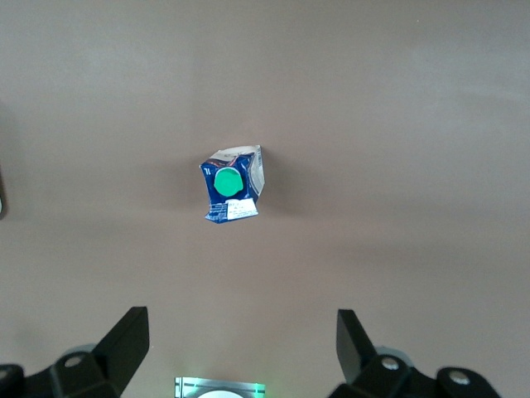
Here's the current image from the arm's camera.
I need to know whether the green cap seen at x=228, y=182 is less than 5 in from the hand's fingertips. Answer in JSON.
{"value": false}
